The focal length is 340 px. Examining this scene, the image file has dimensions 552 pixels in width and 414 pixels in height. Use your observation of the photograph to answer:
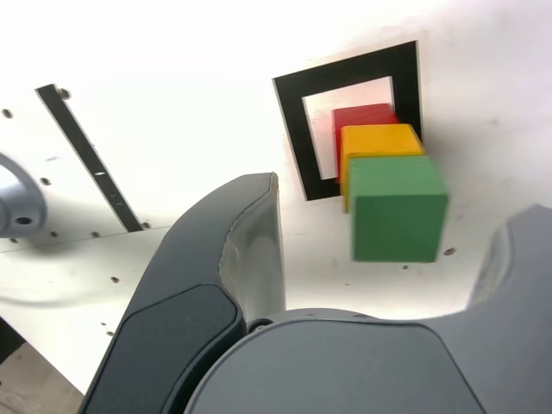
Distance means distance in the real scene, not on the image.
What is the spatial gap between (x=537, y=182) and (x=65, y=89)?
0.38m

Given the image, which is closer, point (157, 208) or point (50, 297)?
point (157, 208)

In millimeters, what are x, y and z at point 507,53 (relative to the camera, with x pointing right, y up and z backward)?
(149, 98, -211)

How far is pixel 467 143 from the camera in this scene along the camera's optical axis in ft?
0.81

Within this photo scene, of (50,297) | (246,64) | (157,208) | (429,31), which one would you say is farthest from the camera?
(50,297)

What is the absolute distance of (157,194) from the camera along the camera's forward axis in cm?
31.3

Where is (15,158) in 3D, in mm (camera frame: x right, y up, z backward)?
(-242, 46, -312)

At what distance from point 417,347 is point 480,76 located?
0.23m

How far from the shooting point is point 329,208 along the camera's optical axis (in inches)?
11.62

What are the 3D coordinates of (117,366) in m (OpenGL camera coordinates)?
(-0.029, -0.030, -0.062)

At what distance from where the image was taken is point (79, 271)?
39.3cm

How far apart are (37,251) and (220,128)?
281mm

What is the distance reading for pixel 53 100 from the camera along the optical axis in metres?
0.27

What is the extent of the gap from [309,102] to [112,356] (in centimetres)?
21.8

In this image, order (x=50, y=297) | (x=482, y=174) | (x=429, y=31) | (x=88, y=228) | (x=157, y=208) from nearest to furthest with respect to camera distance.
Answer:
(x=429, y=31)
(x=482, y=174)
(x=157, y=208)
(x=88, y=228)
(x=50, y=297)

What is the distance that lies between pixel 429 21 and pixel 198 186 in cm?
21.2

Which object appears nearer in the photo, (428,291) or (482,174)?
(482,174)

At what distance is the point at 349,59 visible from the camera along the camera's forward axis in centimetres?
22.6

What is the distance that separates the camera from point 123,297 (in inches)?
16.11

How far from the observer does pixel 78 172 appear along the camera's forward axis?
0.31m

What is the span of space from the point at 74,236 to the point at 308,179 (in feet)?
0.86

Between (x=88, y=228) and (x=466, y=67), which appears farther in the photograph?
(x=88, y=228)

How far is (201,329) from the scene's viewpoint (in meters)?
0.07
